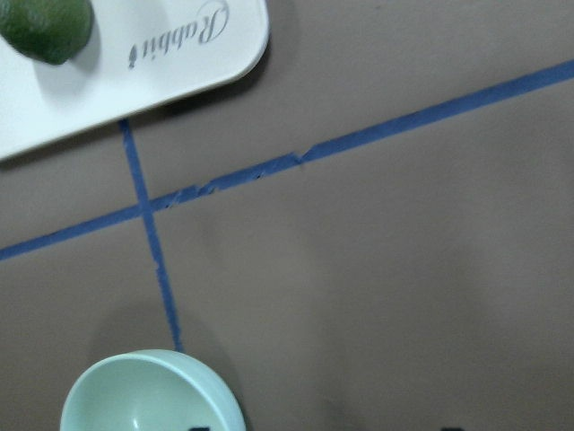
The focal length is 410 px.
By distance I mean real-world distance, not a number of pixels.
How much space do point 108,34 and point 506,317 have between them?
0.346 meters

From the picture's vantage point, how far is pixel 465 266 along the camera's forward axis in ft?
0.838

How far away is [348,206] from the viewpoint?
275 millimetres

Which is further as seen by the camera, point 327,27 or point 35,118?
point 35,118

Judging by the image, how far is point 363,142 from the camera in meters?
0.270

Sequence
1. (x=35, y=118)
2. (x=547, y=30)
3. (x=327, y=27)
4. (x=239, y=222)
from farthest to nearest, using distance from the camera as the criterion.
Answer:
(x=35, y=118), (x=239, y=222), (x=327, y=27), (x=547, y=30)

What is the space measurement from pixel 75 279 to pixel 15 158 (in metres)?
0.119

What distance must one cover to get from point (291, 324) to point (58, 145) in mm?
241

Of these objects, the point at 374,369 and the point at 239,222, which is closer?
the point at 374,369

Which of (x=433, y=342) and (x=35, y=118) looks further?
(x=35, y=118)

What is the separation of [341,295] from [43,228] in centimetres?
25.8

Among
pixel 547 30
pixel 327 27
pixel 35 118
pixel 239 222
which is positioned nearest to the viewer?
pixel 547 30

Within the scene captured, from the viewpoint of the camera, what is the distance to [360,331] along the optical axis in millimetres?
276

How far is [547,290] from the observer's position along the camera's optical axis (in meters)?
0.242

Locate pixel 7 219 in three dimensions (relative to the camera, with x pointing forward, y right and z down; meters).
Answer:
(0.364, -0.247, 0.005)

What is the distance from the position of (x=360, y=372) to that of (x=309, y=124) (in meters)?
0.170

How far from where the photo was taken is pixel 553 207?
0.239m

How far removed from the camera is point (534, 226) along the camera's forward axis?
0.243 meters

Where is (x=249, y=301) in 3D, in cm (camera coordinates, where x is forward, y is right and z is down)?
(30.0, -2.8, 6.3)

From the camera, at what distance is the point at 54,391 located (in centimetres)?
35.7

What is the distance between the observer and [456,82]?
0.252 m

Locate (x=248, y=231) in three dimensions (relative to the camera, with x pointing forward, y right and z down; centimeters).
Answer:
(29.7, -2.8, 1.2)

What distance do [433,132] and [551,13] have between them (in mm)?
90
